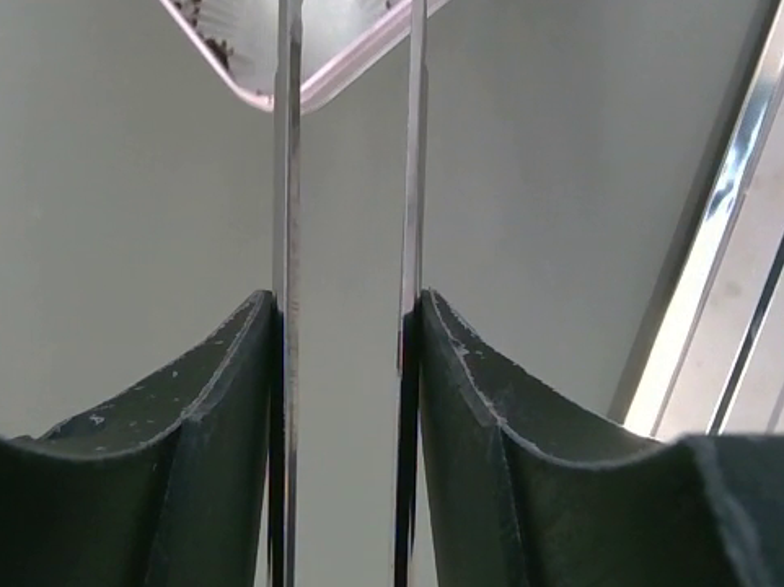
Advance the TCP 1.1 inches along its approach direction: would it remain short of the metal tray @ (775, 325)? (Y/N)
Y
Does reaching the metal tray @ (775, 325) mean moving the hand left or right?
right
